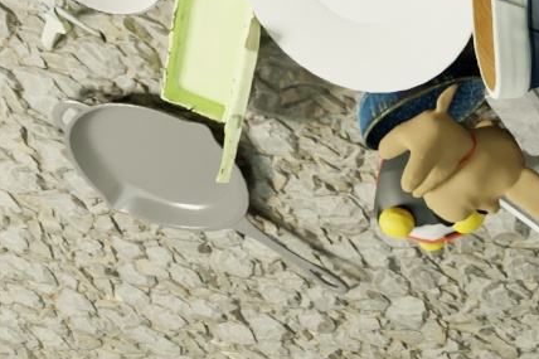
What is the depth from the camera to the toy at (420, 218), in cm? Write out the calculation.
Edge pixels: (381, 162), (473, 232)
True size parallel to the image plane ≈ 10.2 cm
Apparent size = √((473 − 381)² + (232 − 162)²) = 116 px
Focal length ≈ 1160 px
Distance = focal length × true size / apparent size = 1160 × 10.2 / 116 = 102.0 cm
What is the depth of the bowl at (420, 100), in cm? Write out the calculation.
Edge pixels: (360, 132), (481, 77)
True size parallel to the image plane ≈ 10.7 cm
Apparent size = √((481 − 360)² + (132 − 77)²) = 133 px
Distance = focal length × true size / apparent size = 1160 × 10.7 / 133 = 93.3 cm
